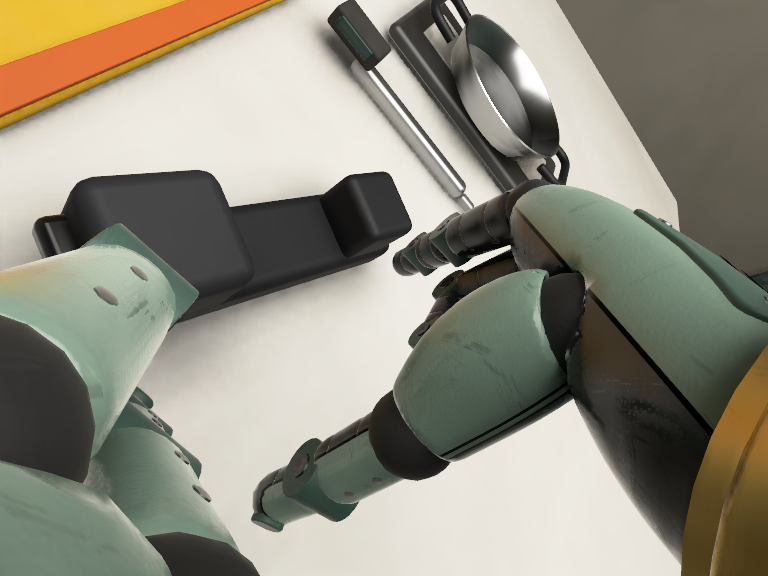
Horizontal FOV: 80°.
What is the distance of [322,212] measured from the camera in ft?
0.906

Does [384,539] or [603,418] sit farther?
[384,539]

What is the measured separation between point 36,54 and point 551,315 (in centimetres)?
25.8

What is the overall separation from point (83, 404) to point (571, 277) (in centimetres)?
7.2

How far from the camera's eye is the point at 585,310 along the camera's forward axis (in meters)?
0.070

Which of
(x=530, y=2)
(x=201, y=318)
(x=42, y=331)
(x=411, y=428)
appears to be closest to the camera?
(x=42, y=331)

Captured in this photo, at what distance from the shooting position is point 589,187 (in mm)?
721

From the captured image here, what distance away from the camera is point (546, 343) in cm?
7.4

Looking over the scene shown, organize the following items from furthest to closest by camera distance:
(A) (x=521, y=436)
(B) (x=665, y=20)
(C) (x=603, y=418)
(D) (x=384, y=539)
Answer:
(B) (x=665, y=20)
(A) (x=521, y=436)
(D) (x=384, y=539)
(C) (x=603, y=418)

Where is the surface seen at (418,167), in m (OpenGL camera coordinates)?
(0.031, 0.109, -0.416)

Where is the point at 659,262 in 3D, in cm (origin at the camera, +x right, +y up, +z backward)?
(4.1, 0.4, -6.9)

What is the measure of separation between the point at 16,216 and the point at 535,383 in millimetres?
223

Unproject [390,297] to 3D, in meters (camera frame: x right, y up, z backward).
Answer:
(0.005, -0.007, -0.337)

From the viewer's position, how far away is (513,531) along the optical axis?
13.59 inches

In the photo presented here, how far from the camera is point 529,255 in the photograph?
0.094 m

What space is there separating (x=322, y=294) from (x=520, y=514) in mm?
233

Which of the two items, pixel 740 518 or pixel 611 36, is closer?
pixel 740 518

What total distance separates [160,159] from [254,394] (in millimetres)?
136

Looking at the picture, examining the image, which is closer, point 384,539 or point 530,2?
point 384,539

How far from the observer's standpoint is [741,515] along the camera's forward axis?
39 millimetres

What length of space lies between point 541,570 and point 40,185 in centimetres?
40.6

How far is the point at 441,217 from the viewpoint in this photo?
415 mm

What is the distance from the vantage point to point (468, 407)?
7.9 centimetres
